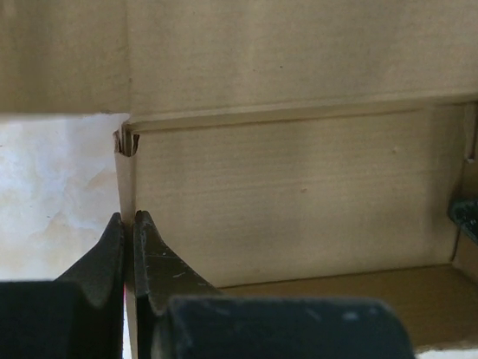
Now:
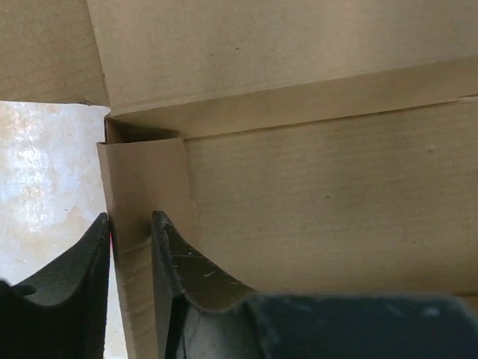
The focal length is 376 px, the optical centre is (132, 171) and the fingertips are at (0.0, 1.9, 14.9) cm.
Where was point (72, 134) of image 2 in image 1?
[58, 132]
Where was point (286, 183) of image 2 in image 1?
[272, 175]
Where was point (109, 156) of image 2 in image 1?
[125, 160]
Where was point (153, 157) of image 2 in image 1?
[163, 158]
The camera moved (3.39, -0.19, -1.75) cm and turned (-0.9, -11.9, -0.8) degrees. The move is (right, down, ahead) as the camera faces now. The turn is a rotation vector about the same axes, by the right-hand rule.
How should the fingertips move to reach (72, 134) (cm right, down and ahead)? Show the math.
Match in image 1: (58, 132)
Lens distortion: small
With the camera's turn undone = (58, 132) rotated by (0.9, 11.9, 0.8) degrees = (138, 126)
Parallax in x = 138 − 72 = 66 px
Pixels from centre = 138 − 132 = 6 px
Depth = (focal length × move right − pixels from centre × move ahead) ÷ parallax = (376 × 3.39 − 6 × (-1.75)) ÷ 66 = (1274.64 − (-10.5)) ÷ 66 = 1285.14 ÷ 66 = 19.5 cm
Right of the camera = (x − centre x) × depth ÷ focal length = (72 − 132) × 19.5 ÷ 376 = -3.1 cm
Down from the camera = (y − centre y) × depth ÷ focal length = (134 − 171) × 19.5 ÷ 376 = -1.9 cm
Offset = (right, down, depth) − fingertips = (-3.1, -1.9, 19.5) − (0.0, 1.9, 14.9) = (-3.1, -3.8, 4.6) cm
Between the fingers? no
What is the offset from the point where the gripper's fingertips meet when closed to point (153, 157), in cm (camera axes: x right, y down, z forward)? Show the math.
Match in image 1: (163, 158)
Lens distortion: small
With the camera's turn undone = (163, 158) rotated by (0.9, 11.9, 0.8) degrees = (244, 152)
Parallax in x = 244 − 153 = 91 px
Pixels from centre = 244 − 132 = 112 px
Depth = (focal length × move right − pixels from centre × move ahead) ÷ parallax = (376 × 3.39 − 112 × (-1.75)) ÷ 91 = (1274.64 − (-196)) ÷ 91 = 1470.64 ÷ 91 = 16.2 cm
Right of the camera = (x − centre x) × depth ÷ focal length = (153 − 132) × 16.2 ÷ 376 = 0.9 cm
Down from the camera = (y − centre y) × depth ÷ focal length = (157 − 171) × 16.2 ÷ 376 = -0.6 cm
Offset = (right, down, depth) − fingertips = (0.9, -0.6, 16.2) − (0.0, 1.9, 14.9) = (0.9, -2.5, 1.3) cm
Between the fingers? no
